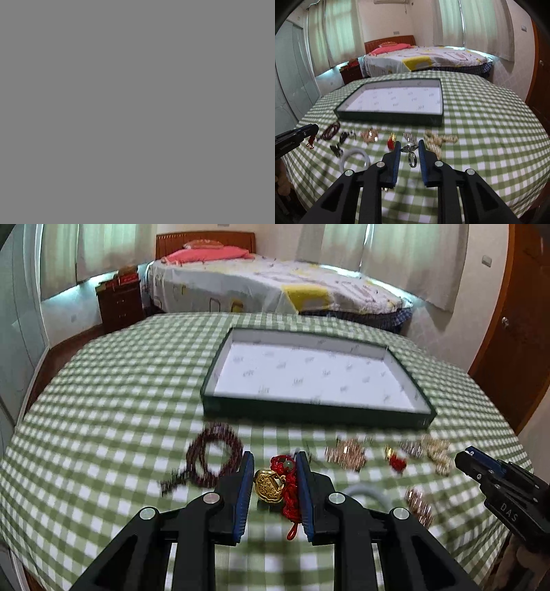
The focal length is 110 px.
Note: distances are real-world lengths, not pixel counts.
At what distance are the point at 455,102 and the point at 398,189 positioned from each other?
26.6cm

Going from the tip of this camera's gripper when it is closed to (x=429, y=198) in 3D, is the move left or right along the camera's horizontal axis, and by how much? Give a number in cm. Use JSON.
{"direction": "right", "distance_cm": 2.7}

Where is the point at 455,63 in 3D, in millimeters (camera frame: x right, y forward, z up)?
(402, 769, 475)

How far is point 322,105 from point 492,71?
1.996 metres

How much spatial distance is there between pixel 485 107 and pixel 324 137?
1.597 feet

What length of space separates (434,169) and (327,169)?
22.8 cm

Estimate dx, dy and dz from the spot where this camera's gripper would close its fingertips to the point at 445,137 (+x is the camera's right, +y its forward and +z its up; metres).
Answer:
(0.069, 0.065, -0.001)

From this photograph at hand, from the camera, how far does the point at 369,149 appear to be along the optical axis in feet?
0.648

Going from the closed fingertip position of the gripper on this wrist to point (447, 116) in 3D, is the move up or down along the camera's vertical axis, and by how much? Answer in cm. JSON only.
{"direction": "up", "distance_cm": 4.0}

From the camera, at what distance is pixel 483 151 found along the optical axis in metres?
0.155

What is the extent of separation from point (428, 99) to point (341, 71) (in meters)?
2.199

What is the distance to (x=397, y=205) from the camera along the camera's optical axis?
109 millimetres

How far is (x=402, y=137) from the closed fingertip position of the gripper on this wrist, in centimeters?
8.6

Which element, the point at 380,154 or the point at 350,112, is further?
the point at 350,112

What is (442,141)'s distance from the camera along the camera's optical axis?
0.624 ft

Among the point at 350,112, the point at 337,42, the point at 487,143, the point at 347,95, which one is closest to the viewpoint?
the point at 487,143

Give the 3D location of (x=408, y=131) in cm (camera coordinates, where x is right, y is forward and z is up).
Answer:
(-0.2, 22.3, -2.9)

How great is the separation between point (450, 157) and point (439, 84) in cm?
27.8

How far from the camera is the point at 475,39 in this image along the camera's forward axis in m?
1.009

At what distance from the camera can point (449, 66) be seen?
75.3cm

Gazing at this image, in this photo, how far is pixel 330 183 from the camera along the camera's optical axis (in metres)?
0.134

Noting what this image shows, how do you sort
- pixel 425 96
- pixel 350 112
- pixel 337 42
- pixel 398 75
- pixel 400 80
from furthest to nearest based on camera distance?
1. pixel 337 42
2. pixel 398 75
3. pixel 400 80
4. pixel 425 96
5. pixel 350 112

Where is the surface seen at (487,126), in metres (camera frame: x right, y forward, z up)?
(0.189, 0.201, -0.019)

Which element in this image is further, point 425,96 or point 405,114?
point 425,96

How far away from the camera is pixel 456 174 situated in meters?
0.065

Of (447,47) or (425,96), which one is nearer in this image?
(425,96)

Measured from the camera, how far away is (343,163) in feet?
0.560
